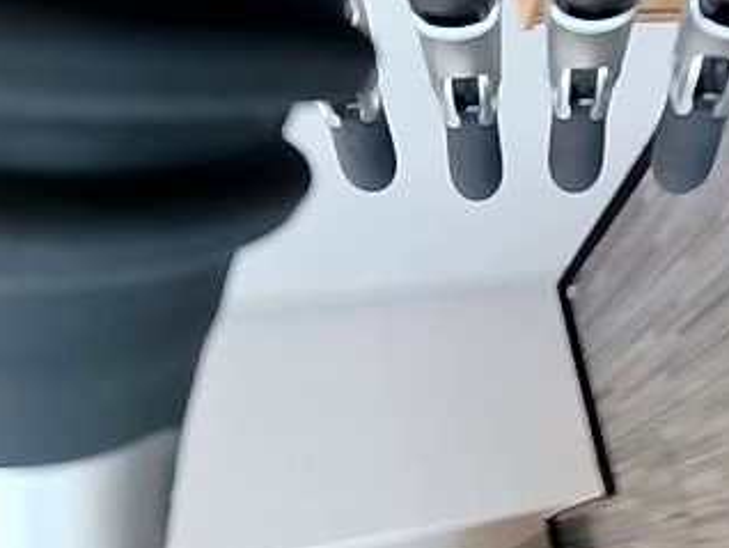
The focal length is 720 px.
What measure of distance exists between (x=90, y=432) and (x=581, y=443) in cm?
172.1

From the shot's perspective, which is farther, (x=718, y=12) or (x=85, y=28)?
(x=718, y=12)

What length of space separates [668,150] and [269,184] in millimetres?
111

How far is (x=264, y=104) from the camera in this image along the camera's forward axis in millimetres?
67

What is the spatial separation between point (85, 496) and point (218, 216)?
0.039m

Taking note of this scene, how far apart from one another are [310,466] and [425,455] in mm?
257

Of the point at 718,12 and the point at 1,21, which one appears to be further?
the point at 718,12

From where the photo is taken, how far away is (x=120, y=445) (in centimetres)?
8.6

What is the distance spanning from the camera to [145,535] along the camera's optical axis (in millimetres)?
98

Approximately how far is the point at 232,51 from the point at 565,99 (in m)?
0.117

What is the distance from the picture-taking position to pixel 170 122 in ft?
0.217

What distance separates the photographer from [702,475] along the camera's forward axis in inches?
49.24

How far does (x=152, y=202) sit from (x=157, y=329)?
0.016 m

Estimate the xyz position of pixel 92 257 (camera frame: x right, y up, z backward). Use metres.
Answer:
(-0.024, 0.001, -0.069)

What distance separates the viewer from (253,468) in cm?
161.0

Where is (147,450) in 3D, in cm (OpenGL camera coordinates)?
(-2.5, -2.1, -9.0)

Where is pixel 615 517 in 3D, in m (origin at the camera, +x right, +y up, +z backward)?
(0.591, -0.575, -1.622)

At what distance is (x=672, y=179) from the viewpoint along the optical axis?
16.3cm

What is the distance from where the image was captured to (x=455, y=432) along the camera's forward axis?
1.658 meters

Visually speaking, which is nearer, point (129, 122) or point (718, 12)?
point (129, 122)

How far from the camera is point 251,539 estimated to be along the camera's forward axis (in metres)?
1.561
